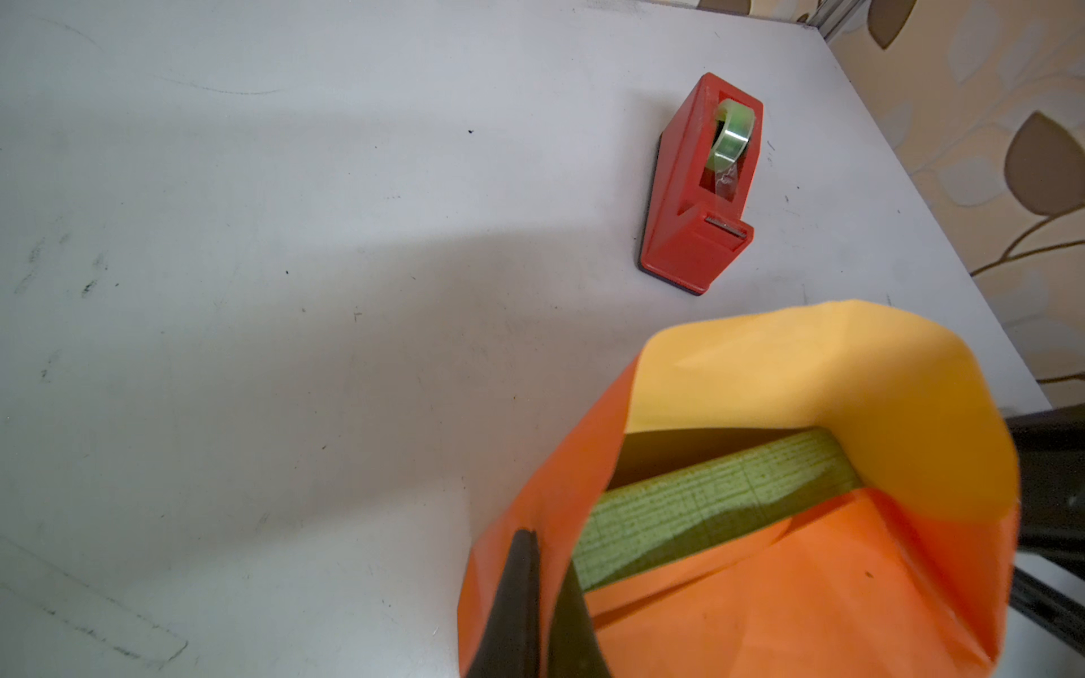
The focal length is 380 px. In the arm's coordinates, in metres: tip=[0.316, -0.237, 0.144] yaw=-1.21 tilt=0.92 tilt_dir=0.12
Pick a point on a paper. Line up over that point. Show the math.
Paper: pixel (735, 615)
Where the gripper would land: (464, 536)
Error right in the picture ≈ 0.052 m
Error up in the picture ≈ -0.013 m
Picture right, in the arm's axes = (cos(yaw), sin(yaw)) = (cos(-1.21), sin(-1.21)) = (0.353, -0.936)
Picture up, in the arm's axes = (-sin(yaw), cos(yaw)) = (0.936, 0.353)
Move = error right · picture right + error up · picture up = 0.052 · (0.353, -0.936) + (-0.013) · (0.936, 0.353) = (0.006, -0.053) m
New position = tip + move = (0.316, -0.237) + (0.006, -0.053) = (0.322, -0.290) m
Distance to move = √(0.006² + (-0.053)²) = 0.053 m
Lined up before moving (within 0.02 m)? 0.053 ≥ 0.02, so no
